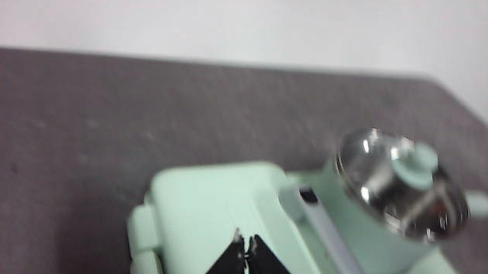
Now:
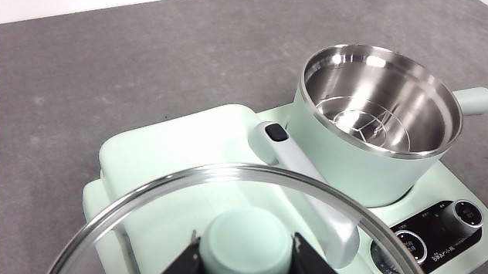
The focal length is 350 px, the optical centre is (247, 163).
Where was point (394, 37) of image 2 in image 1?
[405, 133]
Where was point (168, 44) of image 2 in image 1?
[210, 99]
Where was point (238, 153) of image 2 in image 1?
[269, 206]
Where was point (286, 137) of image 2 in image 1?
[316, 200]
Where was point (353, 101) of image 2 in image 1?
[369, 181]
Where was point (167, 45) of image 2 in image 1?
[209, 99]
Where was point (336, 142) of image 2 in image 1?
[357, 213]
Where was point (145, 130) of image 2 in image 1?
[192, 170]
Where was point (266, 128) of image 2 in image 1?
[299, 189]
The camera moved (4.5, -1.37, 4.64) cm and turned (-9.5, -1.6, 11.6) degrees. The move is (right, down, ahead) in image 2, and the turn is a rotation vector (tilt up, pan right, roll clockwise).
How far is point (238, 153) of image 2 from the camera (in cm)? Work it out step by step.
In image 1: (269, 206)
Lens distortion: small
Without the rotation = (269, 206) rotated by (9.5, 1.6, -11.6) degrees = (281, 142)
Parallax in x = 281 - 238 = 43 px
Pixels from centre = 281 - 247 = 34 px
Depth = (focal length * move right - pixels from centre * move ahead) / parallax = (350 * 4.5 - 34 * 4.64) / 43 = (1575 - 157.76) / 43 = 1417.24 / 43 = 33.0 cm
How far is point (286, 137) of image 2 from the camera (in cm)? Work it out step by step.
In image 1: (316, 200)
Lens distortion: small
Without the rotation = (316, 200) rotated by (9.5, 1.6, -11.6) degrees = (326, 127)
Parallax in x = 326 - 286 = 40 px
Pixels from centre = 326 - 247 = 79 px
Depth = (focal length * move right - pixels from centre * move ahead) / parallax = (350 * 4.5 - 79 * 4.64) / 40 = (1575 - 366.56) / 40 = 1208.44 / 40 = 30.2 cm
